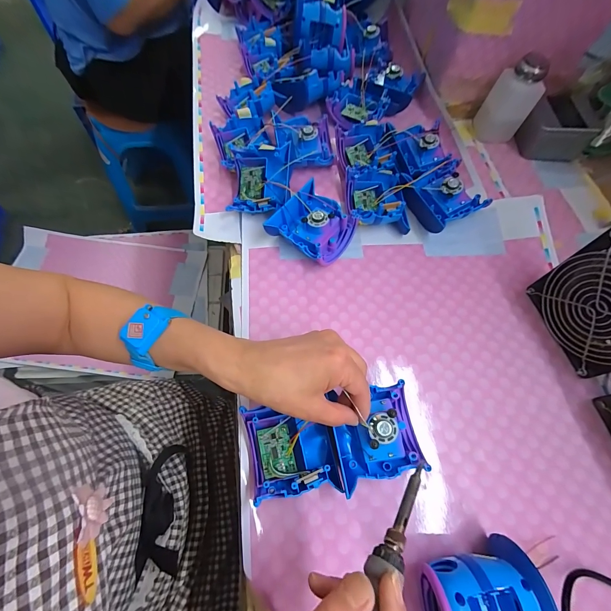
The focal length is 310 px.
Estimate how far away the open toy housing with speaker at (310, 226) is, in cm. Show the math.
Edge pixels: (285, 202), (341, 254)
True size ≈ 9.7 cm
Size in the image = √((341 − 285)² + (254 − 202)²) = 76 px
Distance = focal length × true size ÷ size in the image = 310 × 9.7 ÷ 76 = 39.6 cm
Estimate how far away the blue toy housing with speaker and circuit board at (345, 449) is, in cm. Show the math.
Edge pixels: (252, 464), (414, 432)
True size ≈ 15.5 cm
Size in the image = √((414 − 252)² + (464 − 432)²) = 165 px
Distance = focal length × true size ÷ size in the image = 310 × 15.5 ÷ 165 = 29.1 cm
